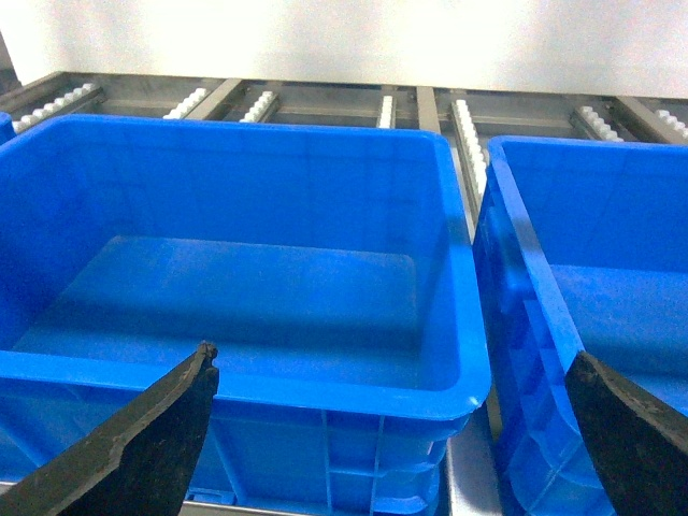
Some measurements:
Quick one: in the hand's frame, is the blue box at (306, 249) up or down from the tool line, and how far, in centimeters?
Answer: Move the gripper 17.9 cm down.
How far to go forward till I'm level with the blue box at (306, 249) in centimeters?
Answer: Around 40.2 cm to go.
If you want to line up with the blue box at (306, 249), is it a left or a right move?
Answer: left
